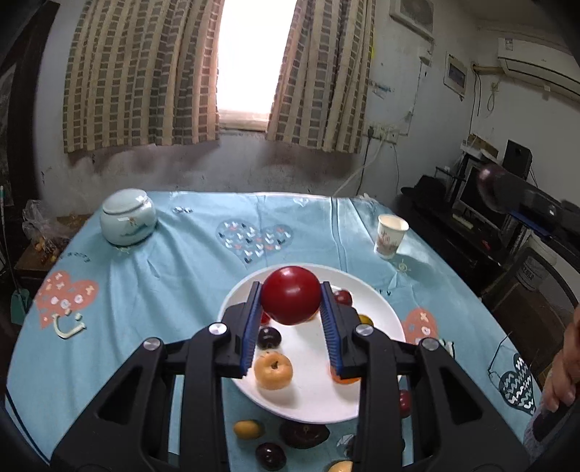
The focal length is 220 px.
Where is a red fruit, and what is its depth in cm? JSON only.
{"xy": [290, 300], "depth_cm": 10.2}
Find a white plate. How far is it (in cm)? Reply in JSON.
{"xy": [377, 308], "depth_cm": 32.1}
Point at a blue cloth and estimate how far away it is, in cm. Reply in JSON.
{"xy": [174, 282], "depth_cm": 32.7}
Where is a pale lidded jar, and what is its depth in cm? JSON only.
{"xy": [127, 216], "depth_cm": 35.2}
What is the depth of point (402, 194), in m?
1.310
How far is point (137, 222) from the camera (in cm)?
36.8
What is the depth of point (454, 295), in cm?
36.4
